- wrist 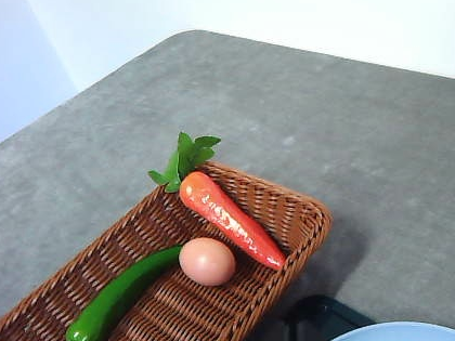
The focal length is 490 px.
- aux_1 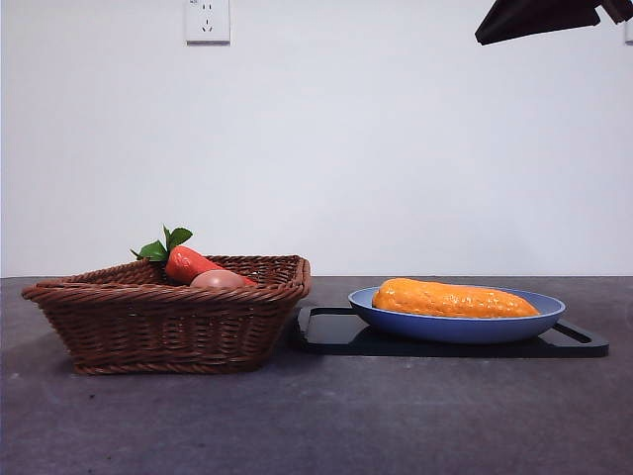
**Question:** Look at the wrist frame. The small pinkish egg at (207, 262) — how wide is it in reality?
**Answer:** Around 53 millimeters

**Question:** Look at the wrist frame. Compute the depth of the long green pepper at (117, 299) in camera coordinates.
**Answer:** Around 440 millimeters

